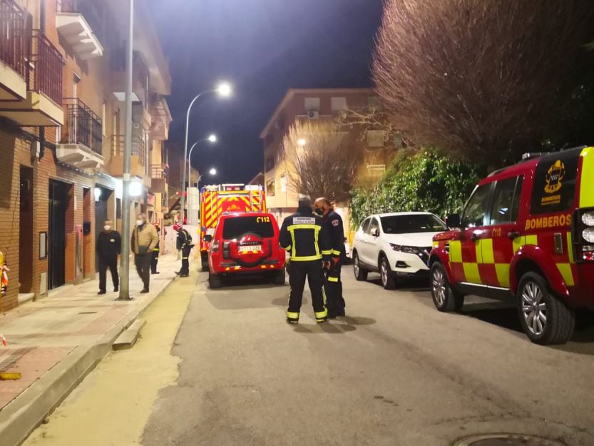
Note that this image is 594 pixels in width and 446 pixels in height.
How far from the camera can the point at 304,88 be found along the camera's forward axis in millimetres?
50223

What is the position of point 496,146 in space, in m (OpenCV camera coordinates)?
(4.71, -1.80, 13.37)

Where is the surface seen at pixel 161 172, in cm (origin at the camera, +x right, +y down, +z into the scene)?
(-803, -300, 3352)

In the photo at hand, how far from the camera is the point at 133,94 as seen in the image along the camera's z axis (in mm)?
21184

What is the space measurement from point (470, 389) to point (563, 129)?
9444mm

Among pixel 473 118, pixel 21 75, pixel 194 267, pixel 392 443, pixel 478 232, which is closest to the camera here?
pixel 392 443

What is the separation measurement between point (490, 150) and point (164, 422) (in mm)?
11255

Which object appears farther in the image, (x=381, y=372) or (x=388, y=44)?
(x=388, y=44)

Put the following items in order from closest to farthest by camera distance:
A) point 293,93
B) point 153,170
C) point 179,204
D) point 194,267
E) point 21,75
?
point 21,75 → point 194,267 → point 153,170 → point 293,93 → point 179,204

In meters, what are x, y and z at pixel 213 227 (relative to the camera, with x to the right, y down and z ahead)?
(-2.96, 0.15, 20.03)

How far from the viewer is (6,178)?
401 inches

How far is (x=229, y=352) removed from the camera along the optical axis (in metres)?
6.59

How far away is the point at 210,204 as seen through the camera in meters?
20.2

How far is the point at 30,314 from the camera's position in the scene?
9724mm

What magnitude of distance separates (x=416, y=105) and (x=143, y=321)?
870 centimetres

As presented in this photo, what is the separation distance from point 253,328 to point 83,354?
2.53 meters

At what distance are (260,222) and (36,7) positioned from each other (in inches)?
263

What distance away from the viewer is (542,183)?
6.27m

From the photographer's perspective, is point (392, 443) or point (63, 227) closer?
point (392, 443)

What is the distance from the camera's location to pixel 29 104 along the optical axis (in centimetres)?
933

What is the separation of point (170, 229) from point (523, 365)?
2994 cm

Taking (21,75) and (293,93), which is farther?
(293,93)

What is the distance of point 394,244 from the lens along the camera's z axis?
37.7ft
